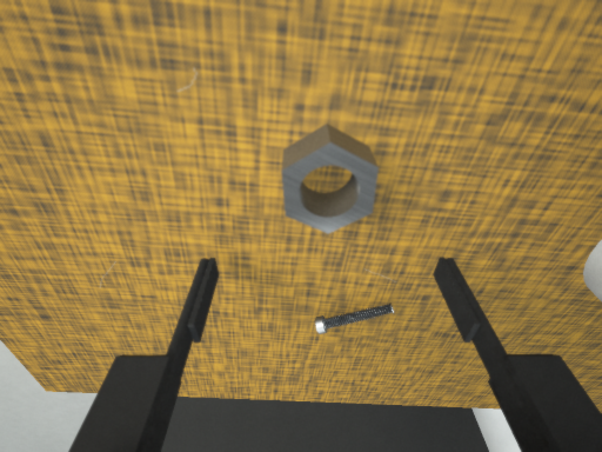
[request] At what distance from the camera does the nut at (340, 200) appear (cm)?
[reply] 9.6 centimetres
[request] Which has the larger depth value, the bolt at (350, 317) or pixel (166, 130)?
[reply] the bolt at (350, 317)
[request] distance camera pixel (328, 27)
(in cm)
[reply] 7.4 centimetres
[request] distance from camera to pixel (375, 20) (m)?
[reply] 0.073 metres
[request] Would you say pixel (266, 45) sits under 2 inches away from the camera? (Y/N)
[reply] N
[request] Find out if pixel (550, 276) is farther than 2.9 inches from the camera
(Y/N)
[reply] Y
